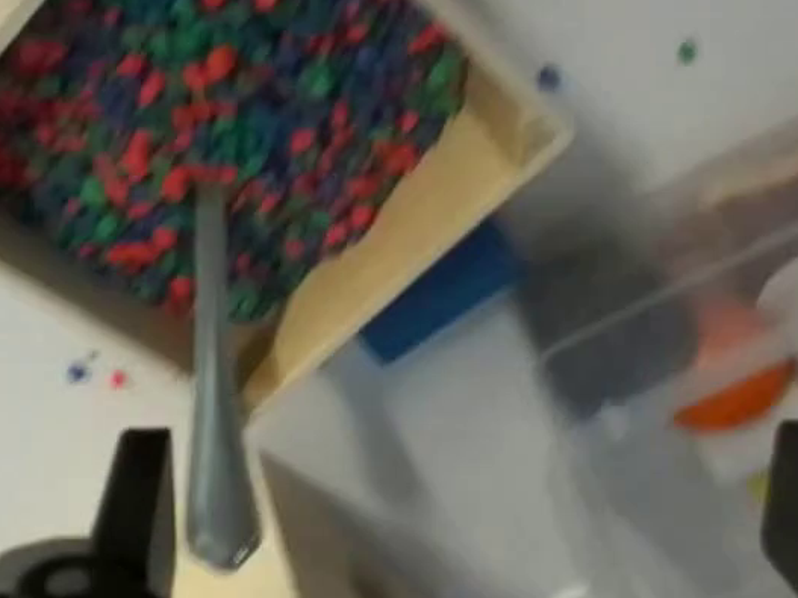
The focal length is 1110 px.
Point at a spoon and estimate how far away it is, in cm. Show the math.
Position in the image: (217, 414)
Opposite edges: (193, 249), (227, 572)
Size in pixels = √((227 − 193)² + (572 − 249)²) = 325 px
Actual size ≈ 9.8 cm
Depth = focal length × actual size / size in pixels = 1110 × 9.8 / 325 = 33.5 cm
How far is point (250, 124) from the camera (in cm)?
29.8
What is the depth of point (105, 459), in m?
0.42
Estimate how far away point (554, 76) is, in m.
0.36
